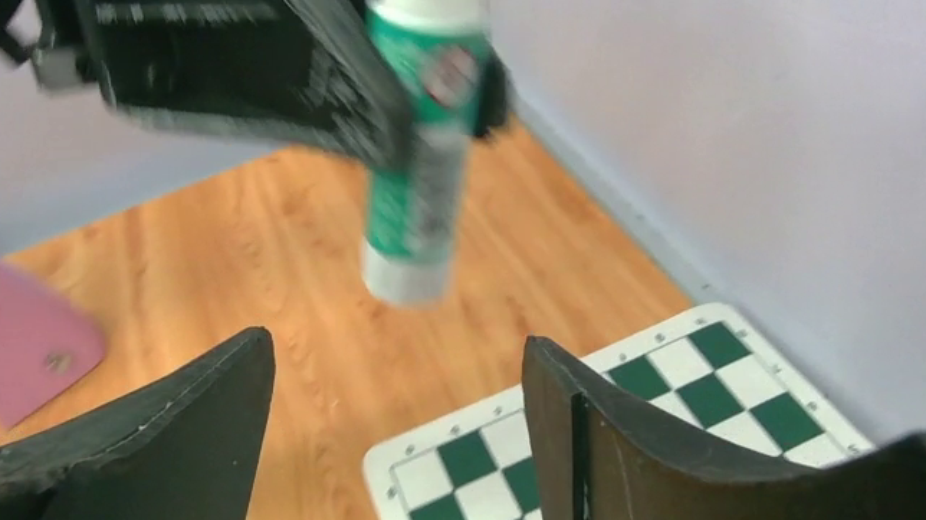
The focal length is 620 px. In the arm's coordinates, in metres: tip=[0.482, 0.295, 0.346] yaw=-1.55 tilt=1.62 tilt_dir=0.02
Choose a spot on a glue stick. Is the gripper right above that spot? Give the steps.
Glue stick: pixel (429, 20)
Spot straight below the gripper: (396, 343)
Error right in the picture: about 0.016 m
Error up in the picture: about 0.005 m
Picture right, in the arm's axes = (cos(yaw), sin(yaw)) = (cos(-1.55), sin(-1.55)) = (0.021, -1.000)
Picture up, in the arm's axes = (-sin(yaw), cos(yaw)) = (1.000, 0.021)
Move = error right * picture right + error up * picture up = 0.016 * (0.021, -1.000) + 0.005 * (1.000, 0.021) = (0.005, -0.016) m
New position = tip + move = (0.482, 0.295) + (0.005, -0.016) = (0.487, 0.279) m
Length of the move = sqrt(0.005^2 + (-0.016)^2) = 0.017 m
Lined up (within 0.02 m)? 0.017 < 0.02, so yes
